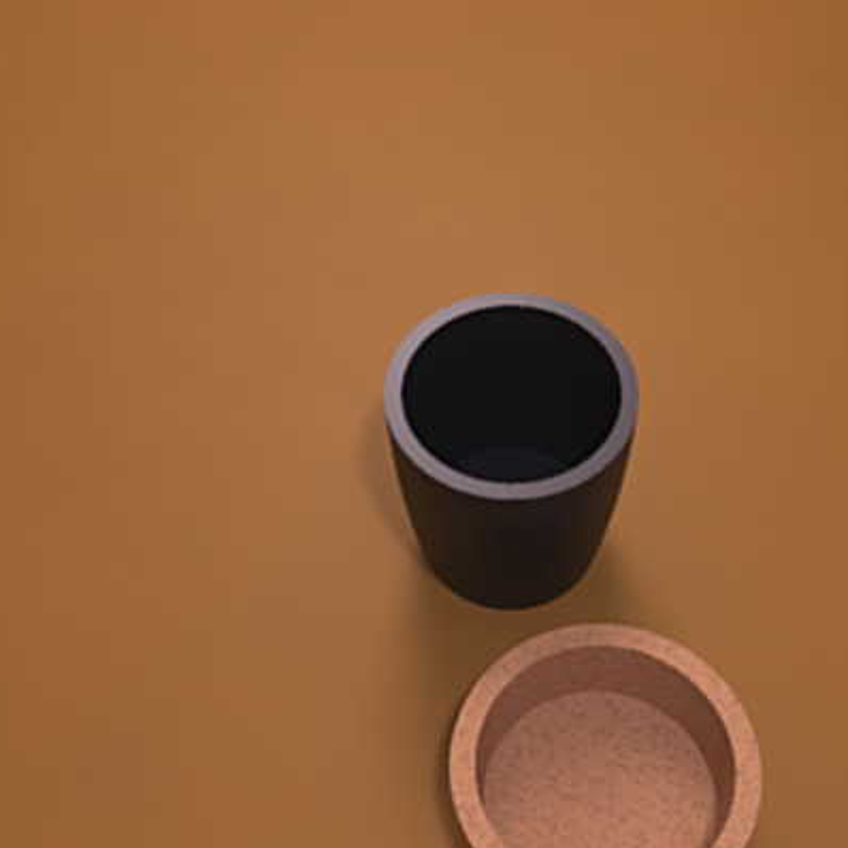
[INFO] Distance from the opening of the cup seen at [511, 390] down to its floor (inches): 1.9
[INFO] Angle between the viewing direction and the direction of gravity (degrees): 35
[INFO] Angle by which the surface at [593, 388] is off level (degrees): 87
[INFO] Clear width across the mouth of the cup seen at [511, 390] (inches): 1.7
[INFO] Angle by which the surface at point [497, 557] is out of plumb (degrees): 5
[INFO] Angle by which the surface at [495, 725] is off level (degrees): 84
